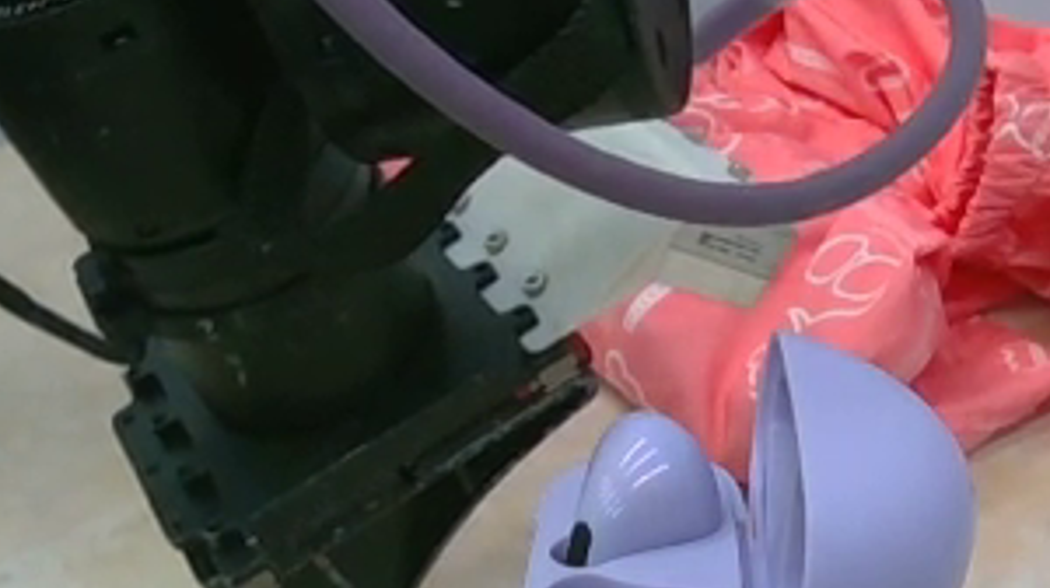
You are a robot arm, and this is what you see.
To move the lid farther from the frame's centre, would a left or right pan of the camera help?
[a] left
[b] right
[a] left

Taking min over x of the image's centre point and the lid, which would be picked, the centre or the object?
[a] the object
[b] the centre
[b] the centre

